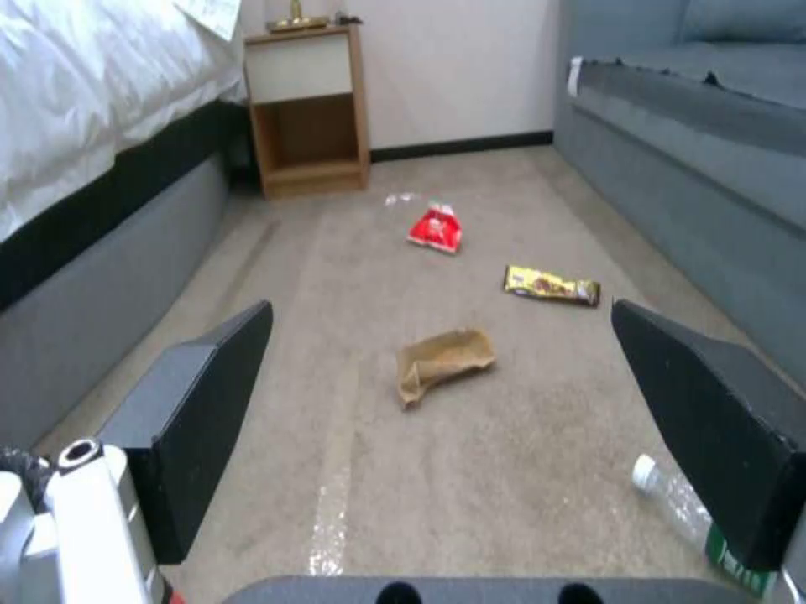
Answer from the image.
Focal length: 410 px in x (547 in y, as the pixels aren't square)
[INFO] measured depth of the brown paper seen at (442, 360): 72 centimeters
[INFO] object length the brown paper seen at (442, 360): 18 centimeters
